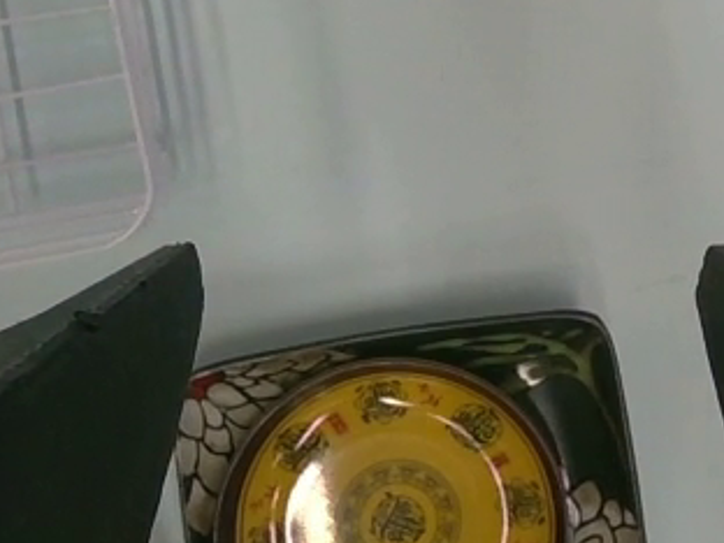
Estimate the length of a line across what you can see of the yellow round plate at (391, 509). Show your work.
Real size: about 14.7 cm
Edges: (216, 533), (562, 533)
Apparent size = 562 - 216 = 346 px
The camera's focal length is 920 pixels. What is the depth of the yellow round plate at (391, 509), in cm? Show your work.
Depth = focal length * real size / apparent size = 920 * 14.7 / 346 = 39.1 cm
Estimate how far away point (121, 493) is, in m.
0.117
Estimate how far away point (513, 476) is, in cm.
39.6
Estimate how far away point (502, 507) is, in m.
0.397
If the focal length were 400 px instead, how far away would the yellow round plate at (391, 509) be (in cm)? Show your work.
Depth = focal length * real size / apparent size = 400 * 14.7 / 346 = 17.0 cm
